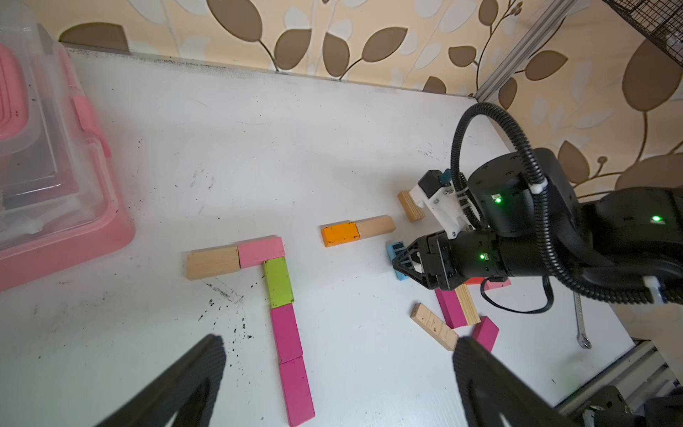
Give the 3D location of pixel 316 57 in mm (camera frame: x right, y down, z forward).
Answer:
(-56, -339, 555)

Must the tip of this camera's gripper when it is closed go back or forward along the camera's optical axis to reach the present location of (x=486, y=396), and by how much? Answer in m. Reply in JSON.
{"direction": "back", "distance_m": 0.020}

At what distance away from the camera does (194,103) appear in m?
0.423

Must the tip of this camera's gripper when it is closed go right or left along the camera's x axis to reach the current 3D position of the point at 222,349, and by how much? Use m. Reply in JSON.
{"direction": "left", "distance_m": 0.048}

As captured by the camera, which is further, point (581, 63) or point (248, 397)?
point (581, 63)

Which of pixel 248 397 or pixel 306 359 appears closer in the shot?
pixel 248 397

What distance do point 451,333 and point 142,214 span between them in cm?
46.9

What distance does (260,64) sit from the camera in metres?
0.531

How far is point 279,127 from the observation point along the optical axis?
0.458 meters

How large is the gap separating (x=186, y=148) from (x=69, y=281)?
0.211 m

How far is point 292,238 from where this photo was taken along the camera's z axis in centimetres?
36.7

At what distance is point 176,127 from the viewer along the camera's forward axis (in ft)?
1.282

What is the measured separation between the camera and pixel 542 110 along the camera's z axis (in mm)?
666

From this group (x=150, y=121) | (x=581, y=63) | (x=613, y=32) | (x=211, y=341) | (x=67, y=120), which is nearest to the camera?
(x=211, y=341)

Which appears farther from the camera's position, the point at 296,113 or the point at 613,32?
the point at 613,32

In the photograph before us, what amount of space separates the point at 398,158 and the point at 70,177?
490 mm

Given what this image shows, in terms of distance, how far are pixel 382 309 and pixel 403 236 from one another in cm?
13.3

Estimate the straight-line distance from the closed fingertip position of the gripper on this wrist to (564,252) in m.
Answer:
0.213

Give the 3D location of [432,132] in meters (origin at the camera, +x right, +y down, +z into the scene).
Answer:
(0.235, -0.192, 0.610)

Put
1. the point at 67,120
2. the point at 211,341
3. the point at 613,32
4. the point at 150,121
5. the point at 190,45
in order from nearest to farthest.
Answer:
1. the point at 211,341
2. the point at 67,120
3. the point at 150,121
4. the point at 190,45
5. the point at 613,32

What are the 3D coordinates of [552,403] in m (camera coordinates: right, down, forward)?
(0.337, 0.284, 0.377)

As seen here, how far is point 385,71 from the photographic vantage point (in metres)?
0.635

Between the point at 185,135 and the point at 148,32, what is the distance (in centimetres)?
22.0

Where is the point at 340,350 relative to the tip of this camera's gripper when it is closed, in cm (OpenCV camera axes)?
(-0.1, 12.1, 22.1)

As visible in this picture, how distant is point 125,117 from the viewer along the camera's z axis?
0.370 m

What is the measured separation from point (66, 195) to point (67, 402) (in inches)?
7.23

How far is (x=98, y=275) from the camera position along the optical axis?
0.273 meters
